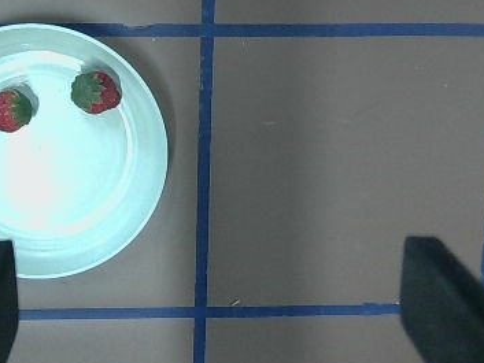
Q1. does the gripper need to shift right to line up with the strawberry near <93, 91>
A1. No

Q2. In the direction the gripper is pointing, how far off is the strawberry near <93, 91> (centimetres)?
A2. 30.4 centimetres

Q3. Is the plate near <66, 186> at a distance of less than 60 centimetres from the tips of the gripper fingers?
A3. Yes

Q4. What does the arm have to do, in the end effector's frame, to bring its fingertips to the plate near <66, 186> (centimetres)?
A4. Left 9.4 centimetres; down 10.2 centimetres; forward 32.8 centimetres

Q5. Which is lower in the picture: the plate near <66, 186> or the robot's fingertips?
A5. The robot's fingertips

